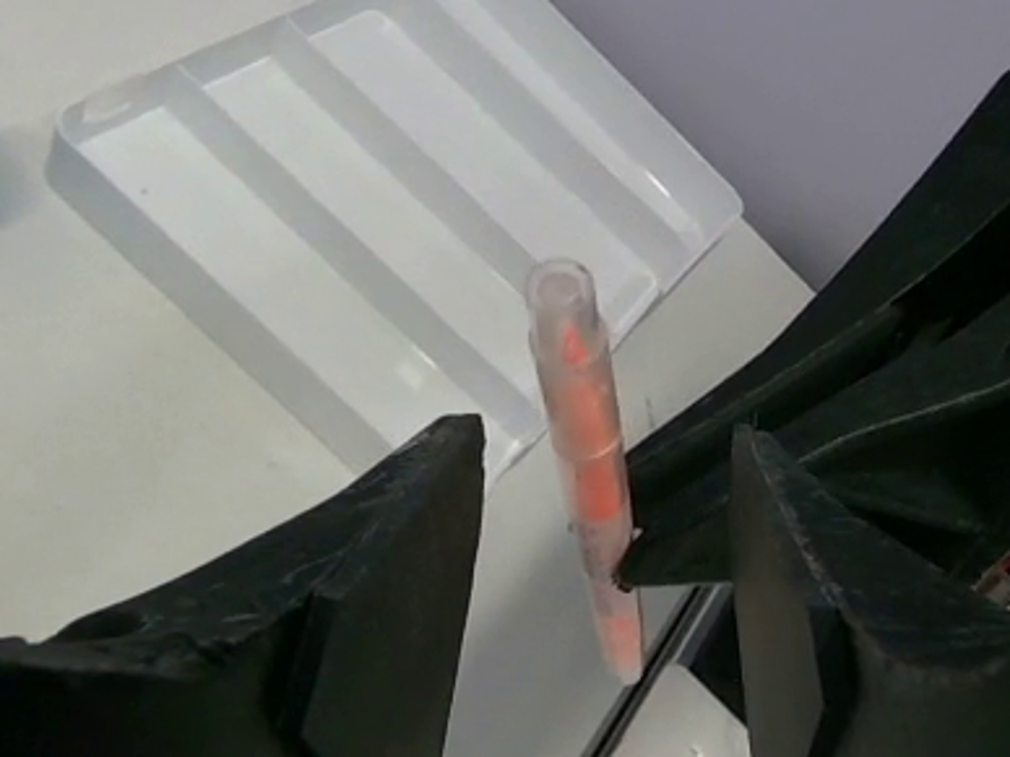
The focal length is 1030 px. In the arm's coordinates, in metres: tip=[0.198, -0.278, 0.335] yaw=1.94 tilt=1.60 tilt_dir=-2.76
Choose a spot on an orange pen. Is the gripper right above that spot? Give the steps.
Orange pen: pixel (568, 334)
Spot straight below the gripper: (592, 452)
Error right in the picture ≈ -0.016 m
Error up in the picture ≈ 0.000 m
Picture right, in the arm's axes = (cos(yaw), sin(yaw)) = (cos(1.94), sin(1.94)) = (-0.361, 0.933)
Picture up, in the arm's axes = (-sin(yaw), cos(yaw)) = (-0.933, -0.361)
Move = error right × picture right + error up × picture up = -0.016 × (-0.361, 0.933) + 0.000 × (-0.933, -0.361) = (0.006, -0.015) m
Goal = tip + move = (0.198, -0.278) + (0.006, -0.015) = (0.204, -0.293) m
Length of the move = √(0.006² + (-0.015)²) = 0.016 m
Lined up (within 0.02 m)? 0.016 < 0.02, so yes
